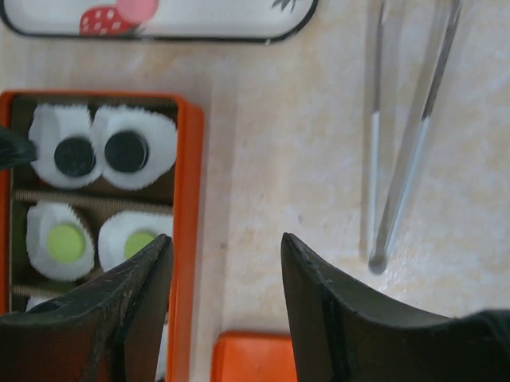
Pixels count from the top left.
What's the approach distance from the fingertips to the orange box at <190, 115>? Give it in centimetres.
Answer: 18.2 centimetres forward.
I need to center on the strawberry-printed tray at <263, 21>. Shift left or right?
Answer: Right.
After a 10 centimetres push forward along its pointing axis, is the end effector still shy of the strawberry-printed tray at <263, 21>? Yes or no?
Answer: yes
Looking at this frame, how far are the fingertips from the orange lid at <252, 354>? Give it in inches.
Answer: roughly 10.3 inches
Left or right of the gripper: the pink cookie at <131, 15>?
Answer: Left, as far as I can tell.
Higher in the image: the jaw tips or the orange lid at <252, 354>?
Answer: In the image, the jaw tips appear higher than the orange lid at <252, 354>.
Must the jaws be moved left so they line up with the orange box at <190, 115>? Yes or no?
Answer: yes
